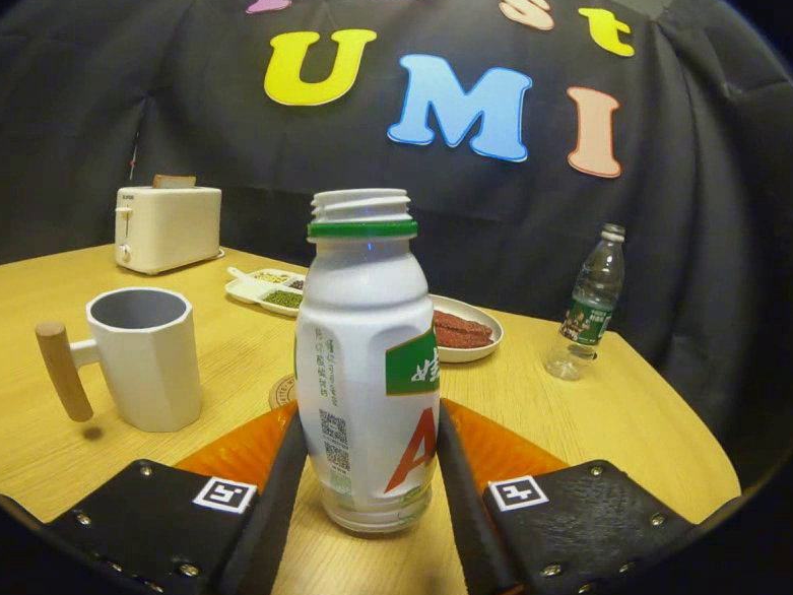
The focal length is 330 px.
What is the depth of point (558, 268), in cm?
76.2
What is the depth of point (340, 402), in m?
0.100
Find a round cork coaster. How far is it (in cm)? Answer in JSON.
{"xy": [283, 389], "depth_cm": 25.0}
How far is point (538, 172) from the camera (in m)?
0.714
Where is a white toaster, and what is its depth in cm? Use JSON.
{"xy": [167, 216], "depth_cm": 49.0}
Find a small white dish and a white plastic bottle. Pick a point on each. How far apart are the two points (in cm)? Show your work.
Small white dish: at (455, 308), depth ~ 51.9 cm
White plastic bottle: at (365, 323), depth ~ 9.6 cm
Gap in the image plane ~ 14.0 cm
Depth gap = 51.9 - 9.6 = 42.3 cm
Total distance = sqrt(gap in the image plane**2 + depth gap**2) = sqrt(14.0**2 + 42.3**2) = 44.6 cm
